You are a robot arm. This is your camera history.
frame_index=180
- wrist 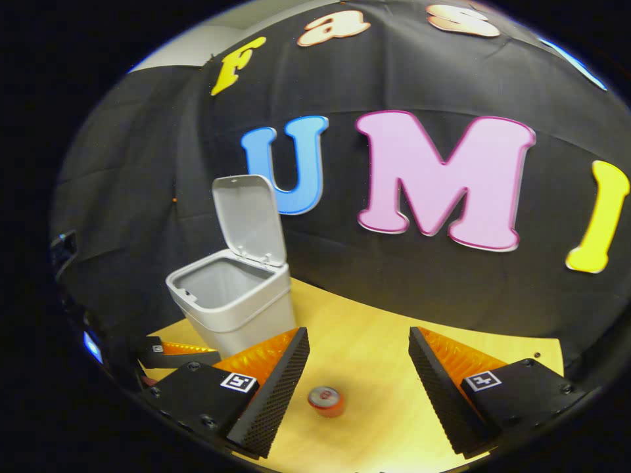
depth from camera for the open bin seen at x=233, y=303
~299 millimeters
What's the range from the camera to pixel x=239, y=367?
~88 millimeters
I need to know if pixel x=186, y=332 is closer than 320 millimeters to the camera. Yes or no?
No
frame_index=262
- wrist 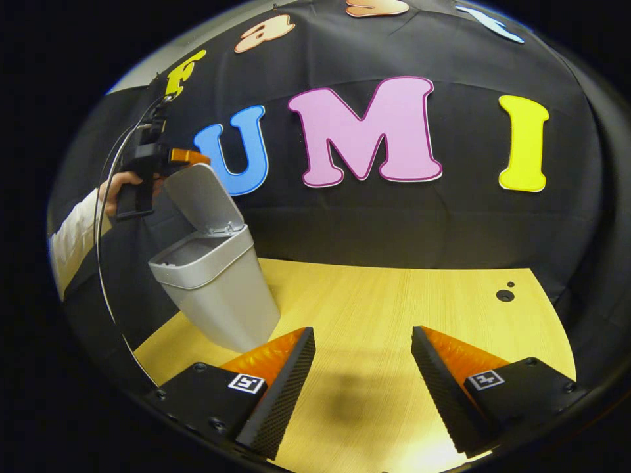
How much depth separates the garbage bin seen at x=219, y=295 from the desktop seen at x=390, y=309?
~130 millimeters
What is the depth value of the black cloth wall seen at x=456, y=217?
~467 millimeters
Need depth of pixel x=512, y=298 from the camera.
~374 millimeters
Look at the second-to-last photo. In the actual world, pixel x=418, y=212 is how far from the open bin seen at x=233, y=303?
~408 millimeters
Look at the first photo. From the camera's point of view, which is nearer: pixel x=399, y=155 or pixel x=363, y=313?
Pixel x=399, y=155
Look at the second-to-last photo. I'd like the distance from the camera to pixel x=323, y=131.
~466 millimeters
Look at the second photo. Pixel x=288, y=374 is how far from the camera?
~85 millimeters
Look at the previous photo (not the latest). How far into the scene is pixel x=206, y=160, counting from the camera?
~790 millimeters
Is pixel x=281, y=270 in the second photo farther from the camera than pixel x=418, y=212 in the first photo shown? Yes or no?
Yes
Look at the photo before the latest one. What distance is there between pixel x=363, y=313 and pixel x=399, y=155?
~538 millimeters
